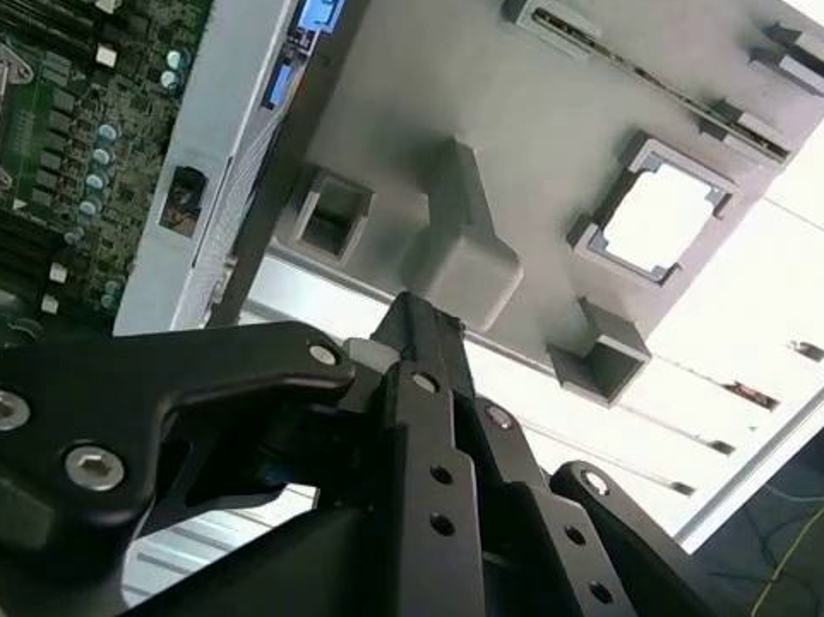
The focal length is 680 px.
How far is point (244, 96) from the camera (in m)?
0.172
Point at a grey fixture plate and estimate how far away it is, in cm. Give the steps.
Location: (437, 71)
Endpoints: (350, 39), (739, 219)
Size in pixels = sqrt((739 - 350)^2 + (219 - 39)^2) = 429 px
Physical size ≈ 21.6 cm
Distance from the camera = focal length * physical size / size in pixels = 680 * 21.6 / 429 = 34.2 cm
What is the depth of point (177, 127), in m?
0.177
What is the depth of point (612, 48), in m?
0.310
